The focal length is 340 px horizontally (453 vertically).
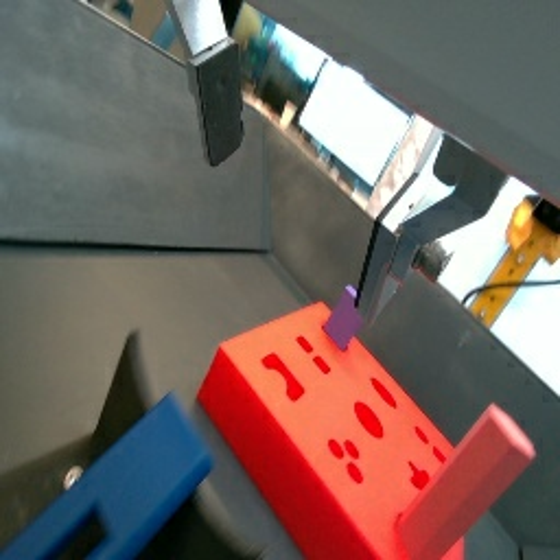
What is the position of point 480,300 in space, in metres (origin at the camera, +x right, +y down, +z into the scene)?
(0.331, 0.025, 0.542)

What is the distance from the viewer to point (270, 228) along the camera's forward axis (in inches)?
25.51

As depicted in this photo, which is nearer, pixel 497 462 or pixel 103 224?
pixel 497 462

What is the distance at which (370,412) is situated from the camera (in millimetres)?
362

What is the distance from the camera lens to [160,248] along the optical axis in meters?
0.441

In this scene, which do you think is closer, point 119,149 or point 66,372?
point 66,372

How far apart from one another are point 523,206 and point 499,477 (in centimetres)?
41.9

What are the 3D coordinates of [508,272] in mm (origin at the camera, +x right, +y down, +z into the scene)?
(363, -9, 522)

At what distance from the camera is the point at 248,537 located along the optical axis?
0.247m

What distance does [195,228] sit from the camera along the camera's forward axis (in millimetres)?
486

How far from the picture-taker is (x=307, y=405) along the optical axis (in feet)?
0.987

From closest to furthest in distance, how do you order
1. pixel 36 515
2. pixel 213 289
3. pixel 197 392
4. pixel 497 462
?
pixel 36 515, pixel 497 462, pixel 197 392, pixel 213 289

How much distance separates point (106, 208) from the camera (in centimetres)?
37.4

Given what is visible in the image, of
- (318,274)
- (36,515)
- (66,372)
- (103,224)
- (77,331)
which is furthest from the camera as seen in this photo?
(318,274)

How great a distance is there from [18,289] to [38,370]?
0.068 metres

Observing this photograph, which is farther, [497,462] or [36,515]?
[497,462]

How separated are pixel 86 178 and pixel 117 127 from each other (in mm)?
66

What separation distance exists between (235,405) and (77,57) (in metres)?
0.325

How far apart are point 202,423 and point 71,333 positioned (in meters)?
0.121

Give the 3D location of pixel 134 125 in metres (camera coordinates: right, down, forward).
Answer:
(-0.171, -0.142, 0.417)

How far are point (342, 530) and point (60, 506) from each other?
182 mm

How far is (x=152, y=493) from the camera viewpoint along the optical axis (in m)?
0.164

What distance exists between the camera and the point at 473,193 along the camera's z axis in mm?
79
